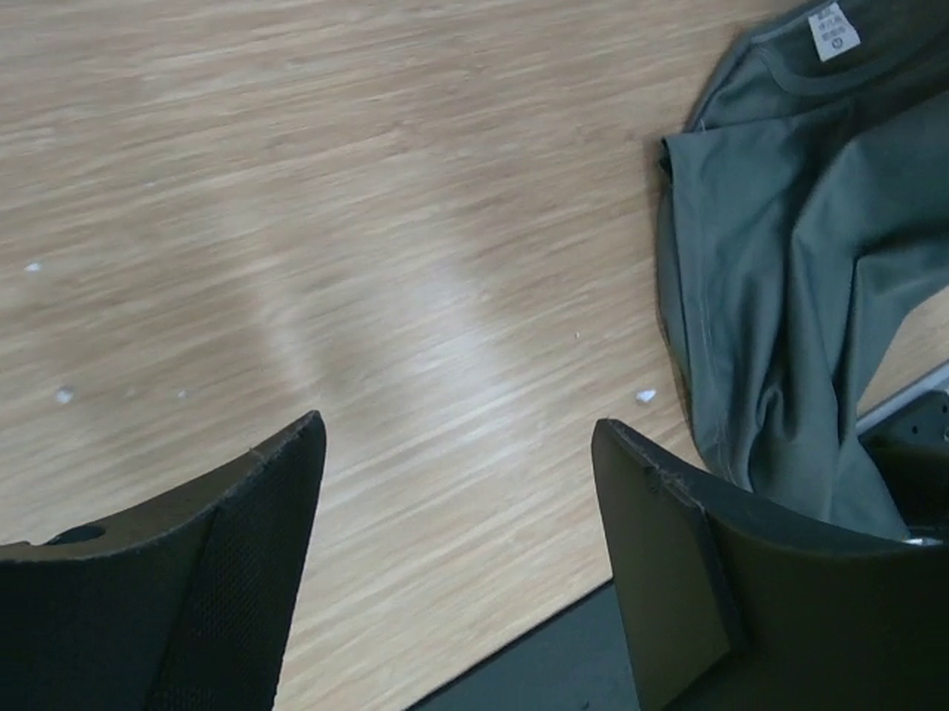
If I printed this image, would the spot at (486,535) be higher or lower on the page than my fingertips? lower
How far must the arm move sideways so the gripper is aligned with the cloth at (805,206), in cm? right: 22 cm
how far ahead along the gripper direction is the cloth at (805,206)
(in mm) 232 mm
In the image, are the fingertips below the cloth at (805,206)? yes
